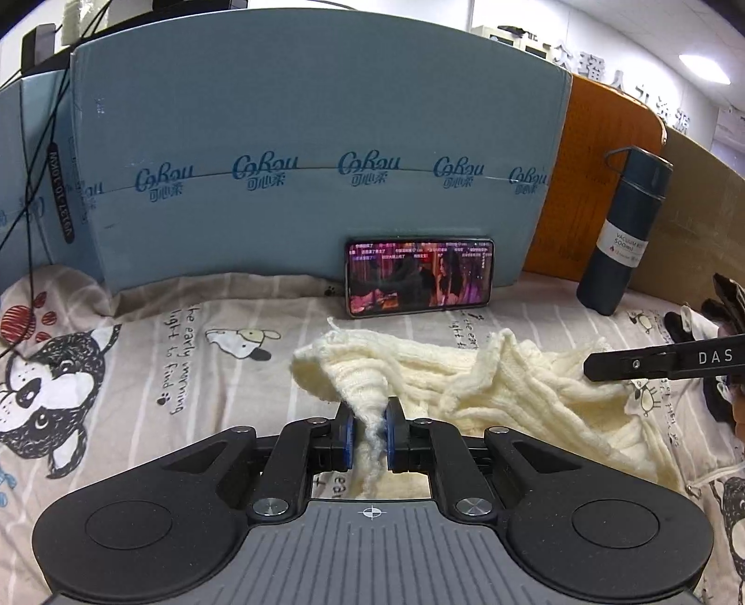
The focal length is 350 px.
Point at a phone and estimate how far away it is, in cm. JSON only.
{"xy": [417, 274], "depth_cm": 33.2}
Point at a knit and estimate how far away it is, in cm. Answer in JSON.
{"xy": [358, 374], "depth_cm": 14.1}
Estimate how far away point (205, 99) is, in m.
0.20
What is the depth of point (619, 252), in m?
0.34
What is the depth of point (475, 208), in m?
0.32
